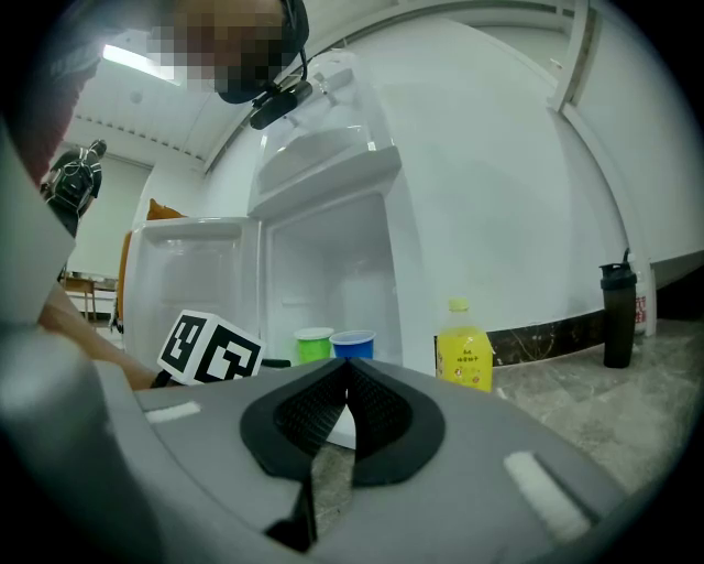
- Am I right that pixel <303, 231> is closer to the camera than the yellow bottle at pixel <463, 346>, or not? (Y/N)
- N.
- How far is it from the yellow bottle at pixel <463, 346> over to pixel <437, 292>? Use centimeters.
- 20.8 centimeters.
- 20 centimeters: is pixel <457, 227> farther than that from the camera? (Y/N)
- Y.
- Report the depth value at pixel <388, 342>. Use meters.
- 0.332 meters.
